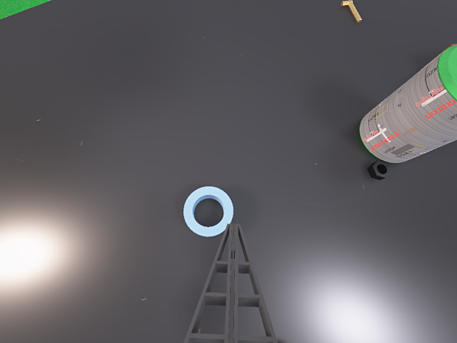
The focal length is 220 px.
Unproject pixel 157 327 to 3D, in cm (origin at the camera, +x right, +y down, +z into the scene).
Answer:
(-6.5, 14.3, 20.2)

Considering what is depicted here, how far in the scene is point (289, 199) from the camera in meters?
0.25

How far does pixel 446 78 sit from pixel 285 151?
0.15 metres

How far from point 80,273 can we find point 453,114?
1.176ft

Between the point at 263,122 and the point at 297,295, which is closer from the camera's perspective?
the point at 297,295

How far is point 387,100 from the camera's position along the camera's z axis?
0.24 m

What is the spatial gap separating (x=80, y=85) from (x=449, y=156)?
47.3cm

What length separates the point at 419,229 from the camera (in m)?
0.25

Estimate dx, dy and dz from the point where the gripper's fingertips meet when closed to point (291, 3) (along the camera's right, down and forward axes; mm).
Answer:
(96, -300, 200)

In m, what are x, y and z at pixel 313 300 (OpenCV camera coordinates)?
(0.085, 0.128, 0.218)

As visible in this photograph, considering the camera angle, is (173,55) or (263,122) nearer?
(263,122)

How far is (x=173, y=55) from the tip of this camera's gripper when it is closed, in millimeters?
257

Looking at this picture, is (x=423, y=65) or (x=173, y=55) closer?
(x=173, y=55)

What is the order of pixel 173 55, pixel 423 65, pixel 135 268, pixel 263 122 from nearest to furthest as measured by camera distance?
pixel 135 268, pixel 263 122, pixel 173 55, pixel 423 65

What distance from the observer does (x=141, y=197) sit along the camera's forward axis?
236mm

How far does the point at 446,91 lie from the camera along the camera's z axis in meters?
0.18

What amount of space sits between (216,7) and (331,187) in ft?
1.01

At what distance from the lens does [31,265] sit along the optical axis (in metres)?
0.21

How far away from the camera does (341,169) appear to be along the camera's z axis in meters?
0.26

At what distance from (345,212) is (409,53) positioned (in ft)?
0.90

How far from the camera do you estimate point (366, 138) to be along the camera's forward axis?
0.27 m

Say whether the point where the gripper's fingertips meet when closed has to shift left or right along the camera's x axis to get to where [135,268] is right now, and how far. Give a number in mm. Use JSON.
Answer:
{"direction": "left", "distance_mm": 95}

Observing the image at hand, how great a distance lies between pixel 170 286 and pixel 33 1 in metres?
2.21

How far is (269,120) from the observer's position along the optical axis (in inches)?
10.88

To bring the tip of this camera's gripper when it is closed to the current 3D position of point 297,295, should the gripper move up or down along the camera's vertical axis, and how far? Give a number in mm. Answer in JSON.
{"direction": "down", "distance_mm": 86}

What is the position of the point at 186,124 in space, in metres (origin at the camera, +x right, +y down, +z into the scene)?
(-0.051, -0.058, 0.267)

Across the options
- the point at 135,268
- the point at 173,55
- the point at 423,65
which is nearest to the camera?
the point at 135,268
